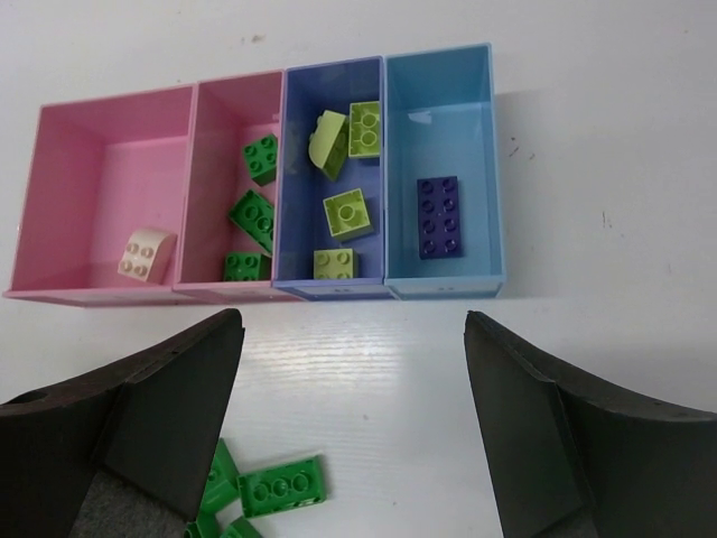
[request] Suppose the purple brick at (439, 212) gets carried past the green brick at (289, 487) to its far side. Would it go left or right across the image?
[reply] left
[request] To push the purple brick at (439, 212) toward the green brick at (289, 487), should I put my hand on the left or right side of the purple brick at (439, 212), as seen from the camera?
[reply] right
